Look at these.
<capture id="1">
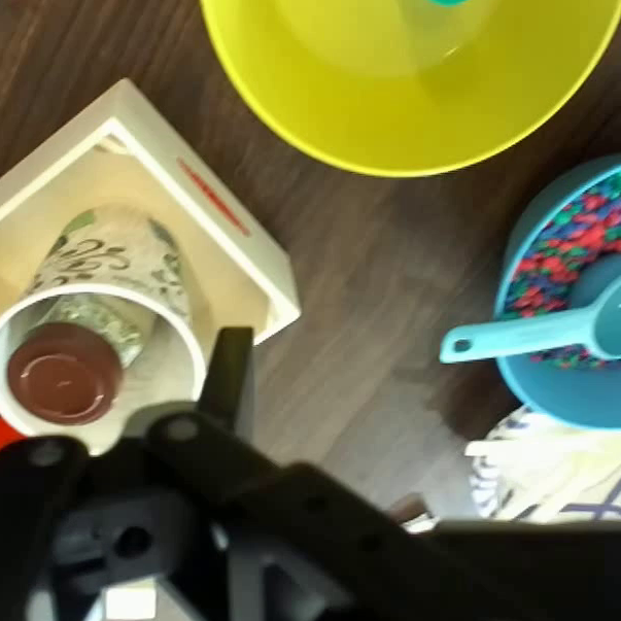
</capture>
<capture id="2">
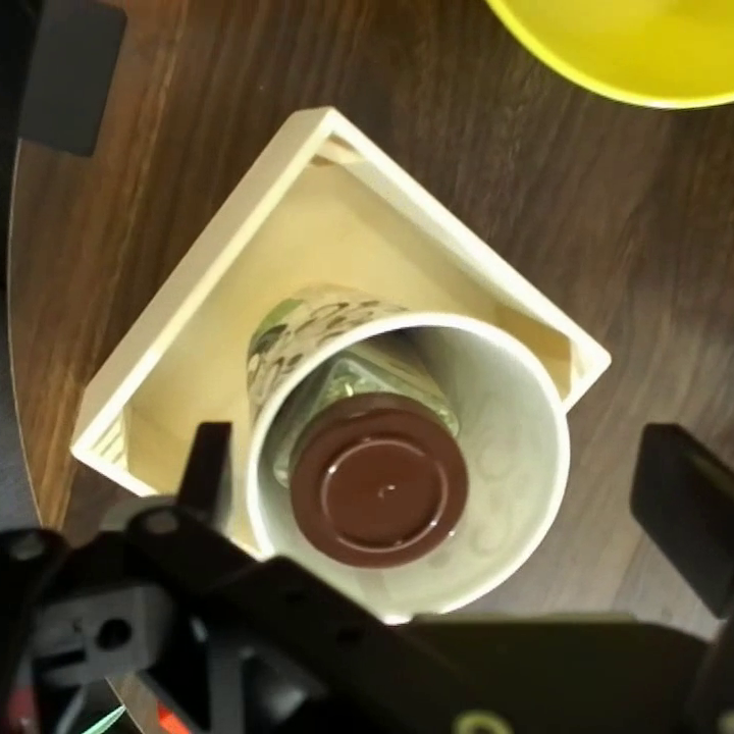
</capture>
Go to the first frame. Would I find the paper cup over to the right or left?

left

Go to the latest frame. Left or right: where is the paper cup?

right

